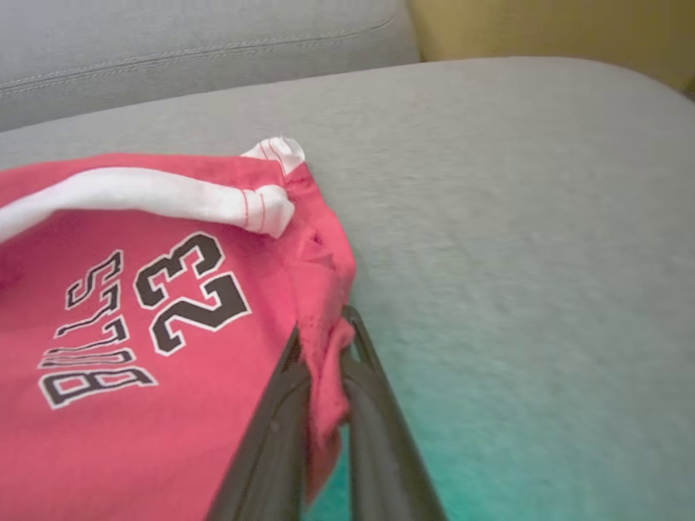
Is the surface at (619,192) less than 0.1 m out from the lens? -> no
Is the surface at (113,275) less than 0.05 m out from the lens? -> no
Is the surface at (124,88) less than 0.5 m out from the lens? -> yes
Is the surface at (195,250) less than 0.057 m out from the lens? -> no
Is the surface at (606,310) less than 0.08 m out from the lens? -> no
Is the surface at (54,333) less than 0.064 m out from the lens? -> no
